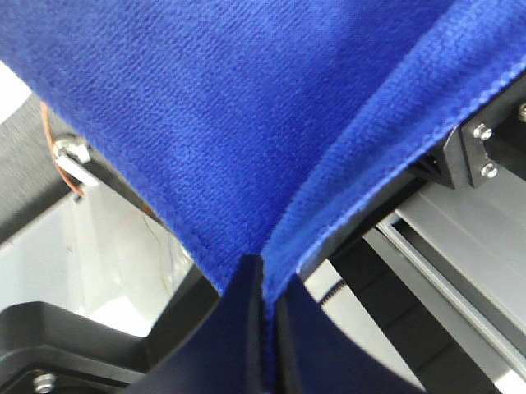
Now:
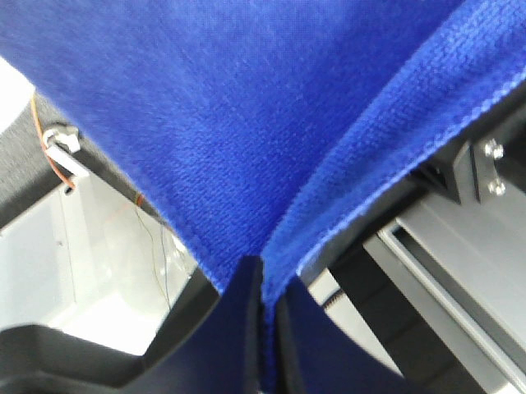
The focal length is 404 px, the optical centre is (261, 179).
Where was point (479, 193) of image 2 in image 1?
[472, 176]
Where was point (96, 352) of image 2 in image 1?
[101, 331]
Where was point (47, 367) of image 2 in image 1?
[53, 340]
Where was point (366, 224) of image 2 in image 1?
[365, 217]
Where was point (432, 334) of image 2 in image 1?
[431, 319]
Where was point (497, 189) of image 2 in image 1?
[490, 172]
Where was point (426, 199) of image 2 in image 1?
[424, 190]
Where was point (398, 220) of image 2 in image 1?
[397, 212]
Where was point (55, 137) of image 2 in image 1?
[66, 148]
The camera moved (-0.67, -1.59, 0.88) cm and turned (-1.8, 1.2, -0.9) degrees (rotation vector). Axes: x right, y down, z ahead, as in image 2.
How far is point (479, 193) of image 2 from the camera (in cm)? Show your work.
Match in image 1: (472, 176)
Lens distortion: small
With the camera's turn undone = (472, 176) rotated by (1.8, -1.2, 0.9) degrees = (462, 167)
Shift in y = 167 - 193 = -26 px
Pixels from centre = 167 - 179 = -12 px
Depth = (focal length * move down - pixels from centre * move ahead) / shift = (404 * (-1.59) - (-12) * 0.88) / (-26) = (-642.36 - (-10.56)) / (-26) = -631.8 / (-26) = 24.3 cm
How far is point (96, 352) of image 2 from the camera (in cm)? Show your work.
Match in image 1: (101, 331)
Lens distortion: small
With the camera's turn undone = (101, 331) rotated by (1.8, -1.2, 0.9) degrees = (91, 315)
Shift in y = 315 - 352 = -37 px
Pixels from centre = 315 - 179 = 136 px
Depth = (focal length * move down - pixels from centre * move ahead) / shift = (404 * (-1.59) - 136 * 0.88) / (-37) = (-642.36 - 119.68) / (-37) = -762.04 / (-37) = 20.6 cm
